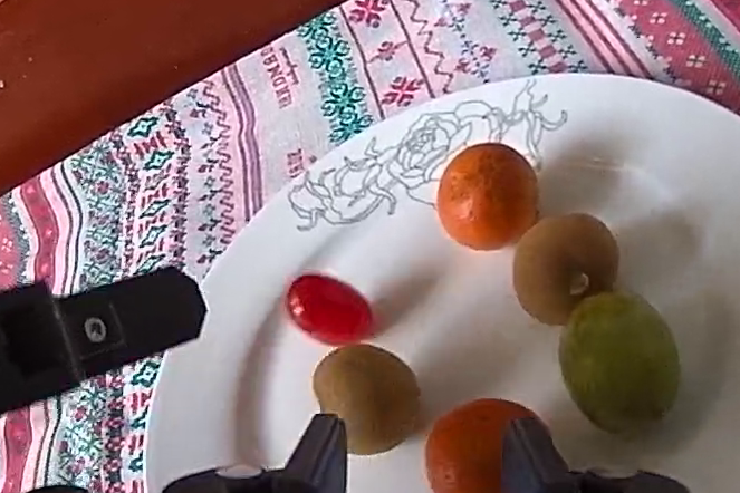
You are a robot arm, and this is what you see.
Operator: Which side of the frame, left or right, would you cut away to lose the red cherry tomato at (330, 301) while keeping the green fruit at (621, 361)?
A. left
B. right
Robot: A
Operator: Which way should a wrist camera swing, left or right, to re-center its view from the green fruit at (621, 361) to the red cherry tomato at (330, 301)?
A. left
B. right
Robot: A
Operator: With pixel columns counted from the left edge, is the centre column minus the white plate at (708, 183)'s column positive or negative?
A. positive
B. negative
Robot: B
